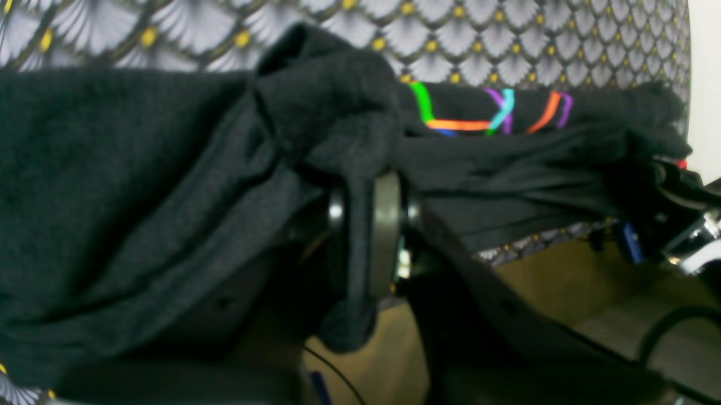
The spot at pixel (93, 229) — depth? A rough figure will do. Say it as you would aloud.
eleven centimetres
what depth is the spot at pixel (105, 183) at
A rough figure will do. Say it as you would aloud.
eleven centimetres
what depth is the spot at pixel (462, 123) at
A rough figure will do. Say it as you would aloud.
nineteen centimetres
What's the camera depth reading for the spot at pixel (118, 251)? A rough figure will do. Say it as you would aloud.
twelve centimetres
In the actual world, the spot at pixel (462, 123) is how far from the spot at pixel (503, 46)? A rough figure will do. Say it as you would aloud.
seven centimetres
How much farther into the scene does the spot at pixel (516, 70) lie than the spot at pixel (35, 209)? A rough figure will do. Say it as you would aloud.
twelve centimetres
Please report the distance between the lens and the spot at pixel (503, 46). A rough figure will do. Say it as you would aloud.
twenty-two centimetres
